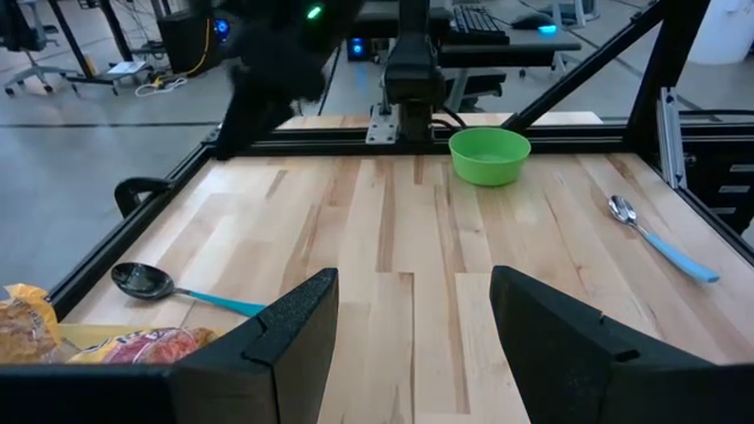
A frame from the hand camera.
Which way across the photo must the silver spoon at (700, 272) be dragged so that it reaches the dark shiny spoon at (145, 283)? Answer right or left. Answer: left
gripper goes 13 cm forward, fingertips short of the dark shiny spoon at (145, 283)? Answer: yes
